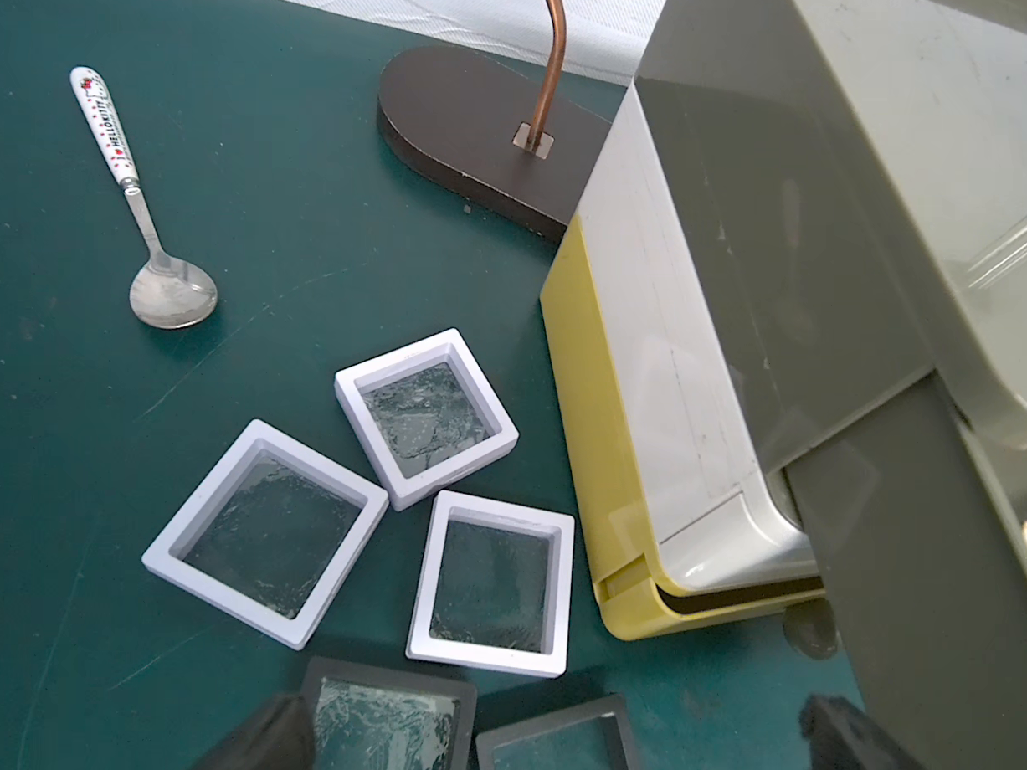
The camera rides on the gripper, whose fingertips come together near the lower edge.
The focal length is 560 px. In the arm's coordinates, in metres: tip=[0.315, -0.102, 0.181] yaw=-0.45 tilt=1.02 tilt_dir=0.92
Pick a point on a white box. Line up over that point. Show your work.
White box: pixel (262, 448)
Spot straight below the gripper: (438, 750)
Error right in the image ≈ -0.092 m
Error up in the image ≈ 0.111 m
Image right, in the arm's axes = (cos(yaw), sin(yaw)) = (cos(-0.45), sin(-0.45)) = (0.900, -0.435)
Image up, in the arm's axes = (-sin(yaw), cos(yaw)) = (0.435, 0.900)
Move = error right × image right + error up × image up = -0.092 × (0.900, -0.435) + 0.111 × (0.435, 0.900) = (-0.035, 0.140) m
Goal = tip + move = (0.315, -0.102) + (-0.035, 0.140) = (0.280, 0.038) m
Length of the move = √((-0.035)² + 0.140²) = 0.144 m
Already lined up (within 0.02 m)? 0.144 ≥ 0.02, so no
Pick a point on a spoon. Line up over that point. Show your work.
Spoon: pixel (172, 295)
Spot straight below the gripper: (438, 750)
Error right in the image ≈ -0.146 m
Error up in the image ≈ 0.178 m
Image right, in the arm's axes = (cos(yaw), sin(yaw)) = (cos(-0.45), sin(-0.45)) = (0.900, -0.435)
Image up, in the arm's axes = (-sin(yaw), cos(yaw)) = (0.435, 0.900)
Move = error right × image right + error up × image up = -0.146 × (0.900, -0.435) + 0.178 × (0.435, 0.900) = (-0.054, 0.224) m
Goal = tip + move = (0.315, -0.102) + (-0.054, 0.224) = (0.261, 0.122) m
Length of the move = √((-0.054)² + 0.224²) = 0.230 m
Already lined up (within 0.02 m)? 0.230 ≥ 0.02, so no
